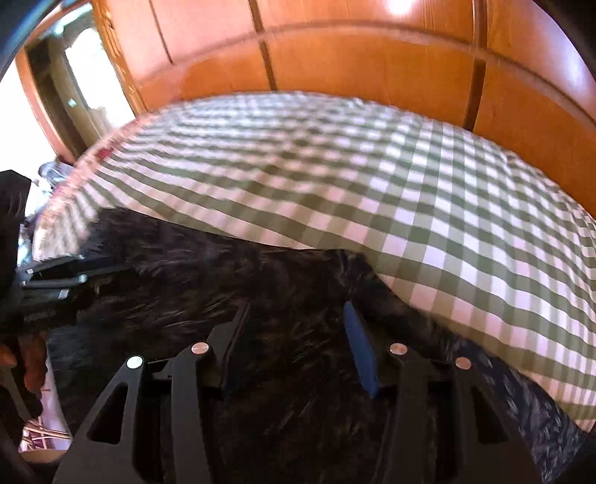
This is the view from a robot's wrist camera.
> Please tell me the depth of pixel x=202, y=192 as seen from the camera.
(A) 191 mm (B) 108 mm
A
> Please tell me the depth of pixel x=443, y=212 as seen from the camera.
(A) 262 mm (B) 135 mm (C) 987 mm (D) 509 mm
B
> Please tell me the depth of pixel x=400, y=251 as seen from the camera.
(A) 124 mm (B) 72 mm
A
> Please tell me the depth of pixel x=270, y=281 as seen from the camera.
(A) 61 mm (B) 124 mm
B
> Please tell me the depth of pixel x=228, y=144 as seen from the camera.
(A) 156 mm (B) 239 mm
B
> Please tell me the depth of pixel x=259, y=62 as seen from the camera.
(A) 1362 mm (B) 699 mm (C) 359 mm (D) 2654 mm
C
